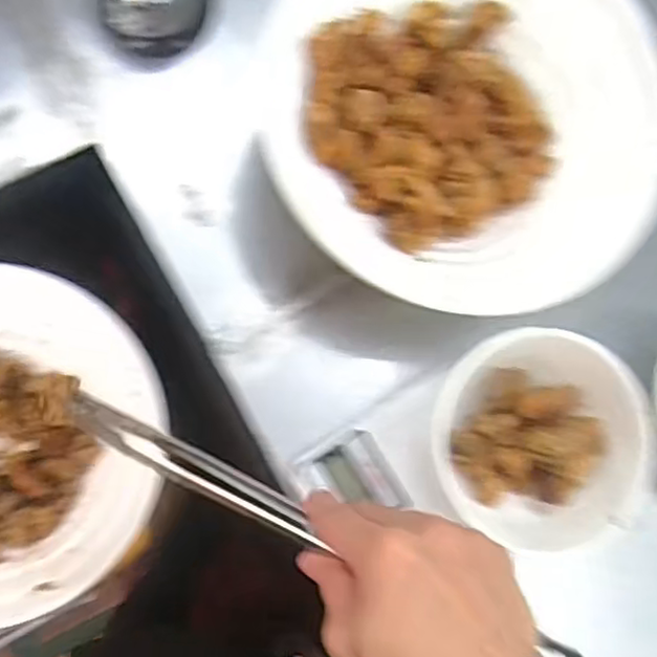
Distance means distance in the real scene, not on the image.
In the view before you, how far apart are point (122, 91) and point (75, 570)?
38.6 cm

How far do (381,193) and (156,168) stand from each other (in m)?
0.18

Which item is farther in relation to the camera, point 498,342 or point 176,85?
point 176,85

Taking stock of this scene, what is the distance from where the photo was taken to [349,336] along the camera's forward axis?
0.56m

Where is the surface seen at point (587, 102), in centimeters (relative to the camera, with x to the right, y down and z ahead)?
(19.9, -17.0, 60.3)

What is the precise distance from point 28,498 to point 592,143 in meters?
0.54

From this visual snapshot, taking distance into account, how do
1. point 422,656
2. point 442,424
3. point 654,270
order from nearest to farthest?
1. point 422,656
2. point 442,424
3. point 654,270

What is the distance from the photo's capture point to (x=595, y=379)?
507 mm

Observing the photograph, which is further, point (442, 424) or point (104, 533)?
point (104, 533)

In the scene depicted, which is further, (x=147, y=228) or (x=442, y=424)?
(x=147, y=228)

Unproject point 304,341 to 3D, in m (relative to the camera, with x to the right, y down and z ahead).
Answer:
(-0.020, 0.013, 0.558)

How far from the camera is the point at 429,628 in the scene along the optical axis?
270mm

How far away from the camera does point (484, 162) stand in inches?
23.36

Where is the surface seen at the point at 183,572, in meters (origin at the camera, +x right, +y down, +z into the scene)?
(-0.213, 0.359, 0.971)

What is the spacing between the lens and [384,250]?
1.729 ft

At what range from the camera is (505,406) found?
0.50 meters

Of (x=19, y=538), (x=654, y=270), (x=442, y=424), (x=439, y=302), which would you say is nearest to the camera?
(x=442, y=424)

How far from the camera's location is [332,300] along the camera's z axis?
56.1 cm

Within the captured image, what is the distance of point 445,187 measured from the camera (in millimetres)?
580

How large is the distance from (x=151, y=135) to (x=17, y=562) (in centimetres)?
36.7

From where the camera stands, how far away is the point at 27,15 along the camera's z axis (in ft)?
1.88

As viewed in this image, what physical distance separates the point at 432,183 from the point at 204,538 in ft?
2.13

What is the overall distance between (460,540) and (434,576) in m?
0.02
